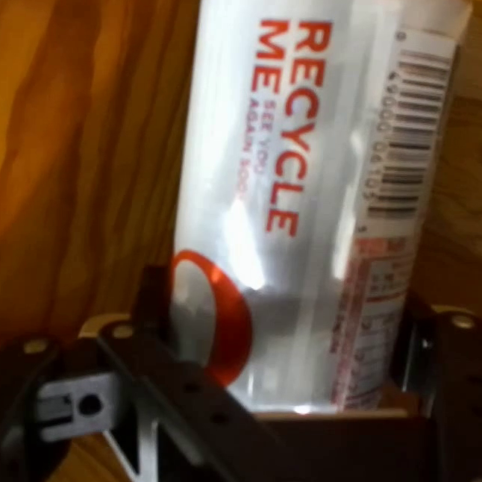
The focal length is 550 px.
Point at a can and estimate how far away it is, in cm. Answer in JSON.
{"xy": [326, 42], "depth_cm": 10.7}
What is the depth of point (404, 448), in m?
0.090
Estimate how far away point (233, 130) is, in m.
0.118
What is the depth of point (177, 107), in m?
0.376
